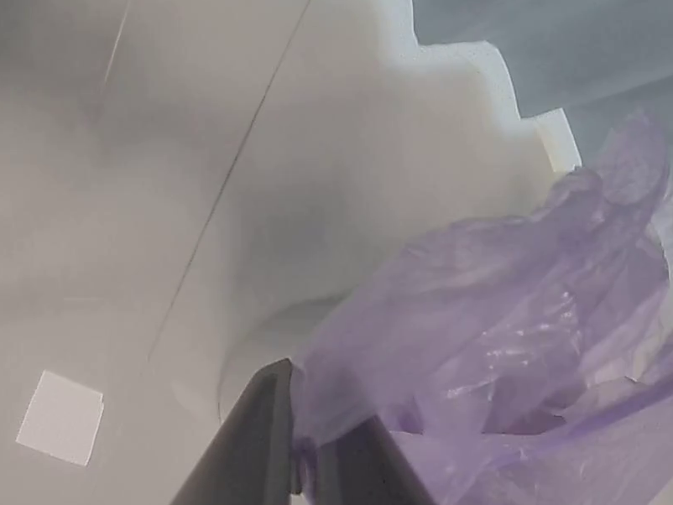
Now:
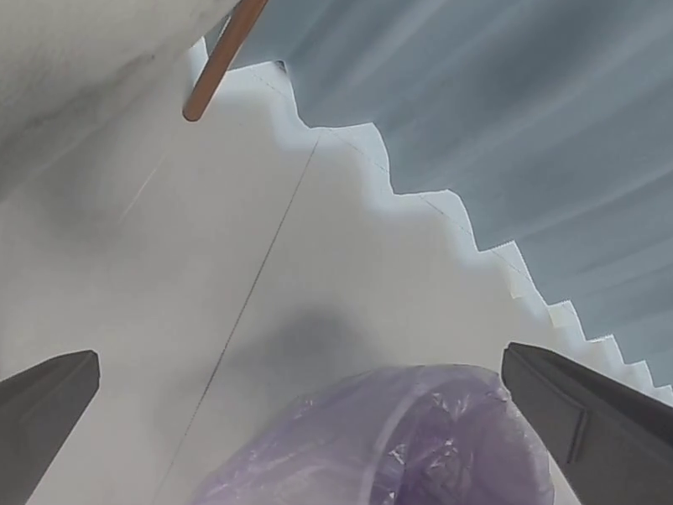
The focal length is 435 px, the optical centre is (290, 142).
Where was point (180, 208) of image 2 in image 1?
[134, 68]
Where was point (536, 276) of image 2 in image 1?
[585, 149]
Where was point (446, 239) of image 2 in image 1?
[481, 102]
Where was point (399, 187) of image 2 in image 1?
[425, 35]
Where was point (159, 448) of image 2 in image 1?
[118, 375]
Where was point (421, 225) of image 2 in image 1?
[452, 84]
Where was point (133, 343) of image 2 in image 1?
[75, 248]
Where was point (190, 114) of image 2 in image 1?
out of view
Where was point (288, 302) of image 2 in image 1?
[280, 183]
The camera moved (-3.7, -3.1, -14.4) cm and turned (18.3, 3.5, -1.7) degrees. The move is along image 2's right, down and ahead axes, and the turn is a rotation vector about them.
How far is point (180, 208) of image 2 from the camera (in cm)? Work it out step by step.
Match in image 1: (134, 68)
Lens distortion: too large to triangulate
Depth by eye ≈ 54.5 cm
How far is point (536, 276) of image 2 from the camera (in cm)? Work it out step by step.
Match in image 1: (585, 149)
Lens distortion: too large to triangulate
Depth by eye ≈ 79.1 cm
